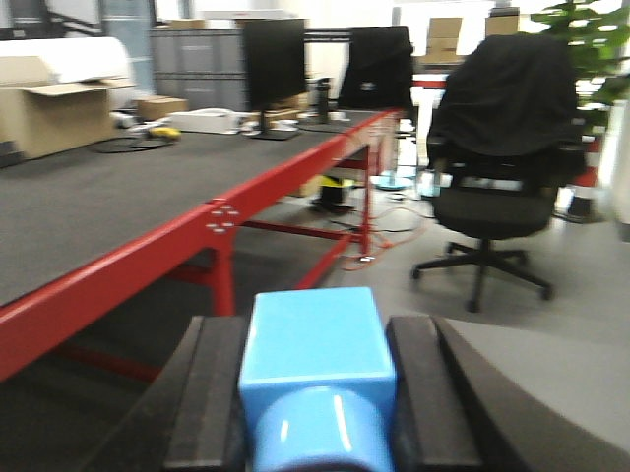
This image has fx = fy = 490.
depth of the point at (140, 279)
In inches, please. 40.9 in
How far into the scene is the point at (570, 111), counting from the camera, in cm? 198.8 cm
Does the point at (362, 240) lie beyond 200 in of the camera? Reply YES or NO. NO
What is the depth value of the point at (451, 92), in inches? 85.2 in
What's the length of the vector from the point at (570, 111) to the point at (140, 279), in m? 1.684 m
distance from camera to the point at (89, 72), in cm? 207.9 cm
